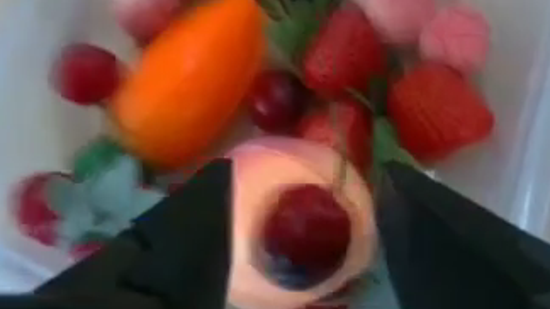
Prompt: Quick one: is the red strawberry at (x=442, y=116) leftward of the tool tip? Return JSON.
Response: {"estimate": false}

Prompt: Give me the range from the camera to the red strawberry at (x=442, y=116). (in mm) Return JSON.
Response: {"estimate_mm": 197}

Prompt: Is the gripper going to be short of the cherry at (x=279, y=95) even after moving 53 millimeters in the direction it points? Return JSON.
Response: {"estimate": true}

